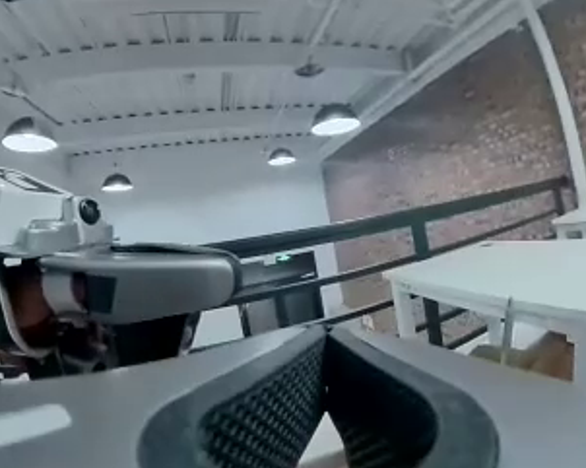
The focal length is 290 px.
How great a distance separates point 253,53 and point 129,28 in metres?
1.192

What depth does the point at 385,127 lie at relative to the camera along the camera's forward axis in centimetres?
381.2

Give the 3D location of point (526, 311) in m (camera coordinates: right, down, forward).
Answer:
(0.480, 0.182, 0.506)

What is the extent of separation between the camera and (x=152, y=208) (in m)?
5.357

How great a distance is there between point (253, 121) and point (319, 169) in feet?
6.828

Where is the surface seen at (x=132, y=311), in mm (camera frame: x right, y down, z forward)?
(-79, 40, 139)

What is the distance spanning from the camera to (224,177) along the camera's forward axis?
18.381ft

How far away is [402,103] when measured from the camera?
130.70 inches

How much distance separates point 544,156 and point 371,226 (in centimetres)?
176.6

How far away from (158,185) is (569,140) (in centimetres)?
596.6

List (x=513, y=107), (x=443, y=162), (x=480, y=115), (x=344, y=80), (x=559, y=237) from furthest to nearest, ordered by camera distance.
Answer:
(x=344, y=80), (x=443, y=162), (x=480, y=115), (x=513, y=107), (x=559, y=237)

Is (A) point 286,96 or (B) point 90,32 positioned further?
(A) point 286,96

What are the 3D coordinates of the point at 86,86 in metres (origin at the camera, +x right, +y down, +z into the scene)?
(-2.587, -1.680, 2.978)

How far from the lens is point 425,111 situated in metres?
2.950

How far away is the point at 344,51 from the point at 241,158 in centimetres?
337.7

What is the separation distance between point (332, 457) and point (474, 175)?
2650mm

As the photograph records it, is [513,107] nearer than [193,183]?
Yes

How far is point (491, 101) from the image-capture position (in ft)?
6.839

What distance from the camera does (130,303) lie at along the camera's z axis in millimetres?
138

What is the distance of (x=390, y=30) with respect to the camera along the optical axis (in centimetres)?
253.8

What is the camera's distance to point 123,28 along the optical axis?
2.080 meters

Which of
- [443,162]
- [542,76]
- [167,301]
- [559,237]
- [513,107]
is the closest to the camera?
[167,301]

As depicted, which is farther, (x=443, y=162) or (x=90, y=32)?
(x=443, y=162)
